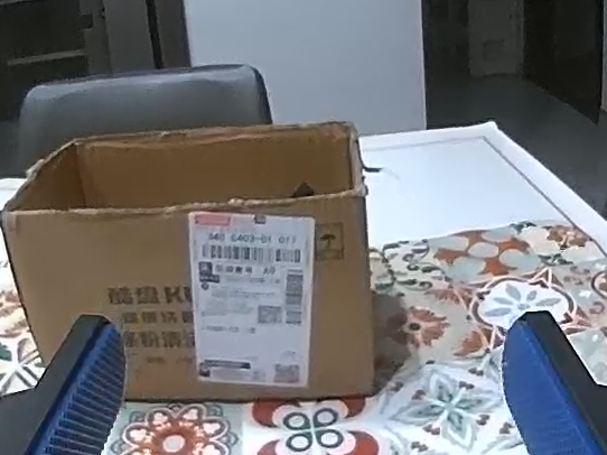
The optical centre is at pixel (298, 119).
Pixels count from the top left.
Question: What is the camera-relative position of the white shipping label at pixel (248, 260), in cm, with the axes x right, y down, z forward?
Answer: (-3.7, 7.1, 40.5)

